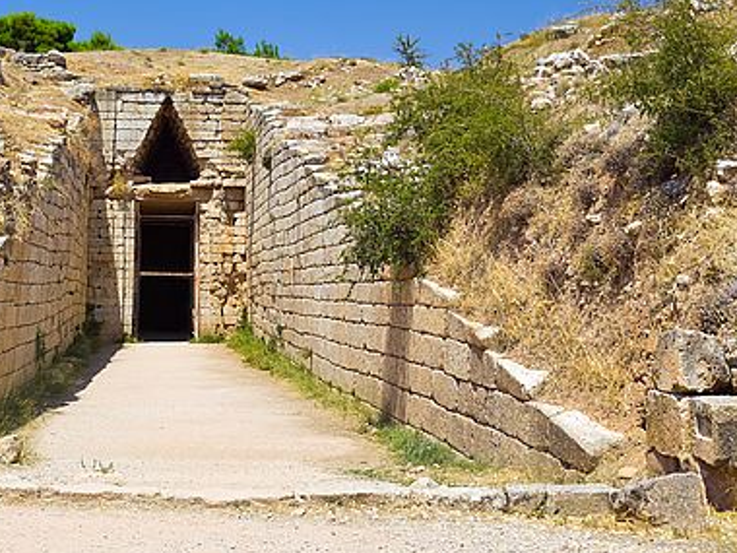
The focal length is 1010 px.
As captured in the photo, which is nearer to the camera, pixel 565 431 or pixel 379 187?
pixel 565 431

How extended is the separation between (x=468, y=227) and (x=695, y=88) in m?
2.67

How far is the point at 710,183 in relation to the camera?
765 cm

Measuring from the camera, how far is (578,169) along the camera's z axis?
9.00m

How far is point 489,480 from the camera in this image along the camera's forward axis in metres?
7.13

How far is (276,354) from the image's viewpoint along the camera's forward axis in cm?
1707

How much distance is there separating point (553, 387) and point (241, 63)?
2000 centimetres

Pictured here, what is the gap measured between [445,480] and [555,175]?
3179 millimetres

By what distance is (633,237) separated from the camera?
25.9 feet

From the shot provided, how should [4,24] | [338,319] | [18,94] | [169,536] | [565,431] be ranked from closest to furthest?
1. [169,536]
2. [565,431]
3. [338,319]
4. [18,94]
5. [4,24]

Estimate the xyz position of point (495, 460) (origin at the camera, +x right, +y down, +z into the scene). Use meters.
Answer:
(0.95, 1.40, 8.16)

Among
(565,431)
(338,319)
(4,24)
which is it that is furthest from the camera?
(4,24)

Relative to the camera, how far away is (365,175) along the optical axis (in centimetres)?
1180

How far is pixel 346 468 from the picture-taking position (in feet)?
26.9

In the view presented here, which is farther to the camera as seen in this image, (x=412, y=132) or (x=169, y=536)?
(x=412, y=132)

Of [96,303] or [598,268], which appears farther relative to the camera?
[96,303]

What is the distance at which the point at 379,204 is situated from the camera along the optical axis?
1114cm

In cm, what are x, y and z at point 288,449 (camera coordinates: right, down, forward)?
(-75, 155, 931)

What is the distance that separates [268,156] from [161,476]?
1186 cm

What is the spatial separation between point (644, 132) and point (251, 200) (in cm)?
1280

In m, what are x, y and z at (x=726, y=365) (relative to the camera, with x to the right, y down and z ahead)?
(2.00, 0.49, 6.12)

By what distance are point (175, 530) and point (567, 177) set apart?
5.18 m

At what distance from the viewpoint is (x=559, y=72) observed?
1184 cm
